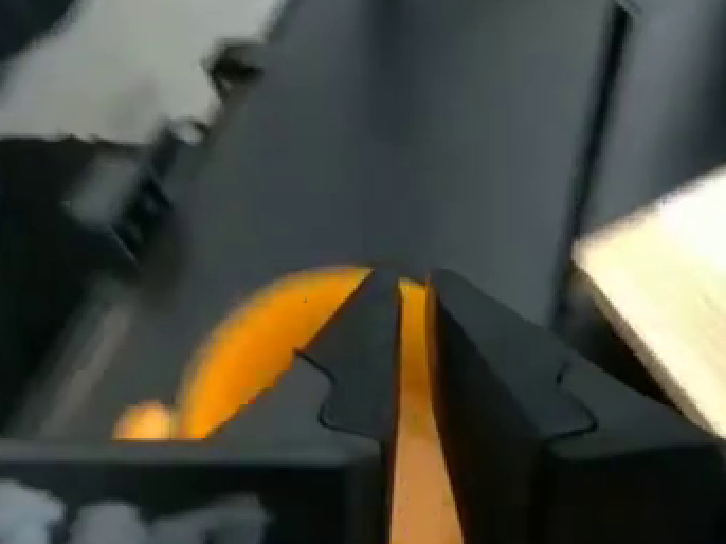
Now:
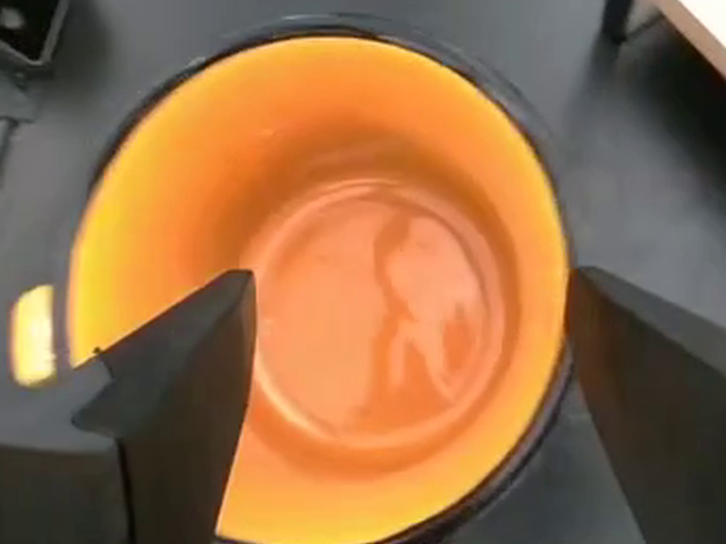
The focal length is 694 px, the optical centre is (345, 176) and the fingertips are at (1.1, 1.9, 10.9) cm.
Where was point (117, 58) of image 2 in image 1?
[189, 273]
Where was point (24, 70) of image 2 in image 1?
[126, 269]
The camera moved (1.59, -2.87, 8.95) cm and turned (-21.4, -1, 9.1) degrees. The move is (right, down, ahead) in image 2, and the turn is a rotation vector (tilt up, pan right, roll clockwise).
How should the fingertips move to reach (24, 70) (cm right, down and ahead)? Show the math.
Match in image 1: (126, 269)
Lens distortion: small
Corrected for the turn = (126, 269) rotated by (21.4, 1, -9.1) degrees = (134, 41)
Parallax in x = 134 − 24 = 110 px
Pixels from centre = 134 − 345 = -211 px
Depth = (focal length × move right − pixels from centre × move ahead) / parallax = (694 × 1.59 − (-211) × 8.95) / 110 = (1103.46 − (-1888.45)) / 110 = 2991.91 / 110 = 27.2 cm
Right of the camera = (x − centre x) × depth / focal length = (24 − 345) × 27.2 / 694 = -12.6 cm
Down from the camera = (y − centre y) × depth / focal length = (70 − 176) × 27.2 / 694 = -4.2 cm
Offset = (right, down, depth) − fingertips = (-12.6, -4.2, 27.2) − (1.1, 1.9, 10.9) = (-13.7, -6.1, 16.3) cm
Is that point where the fingertips would close? no
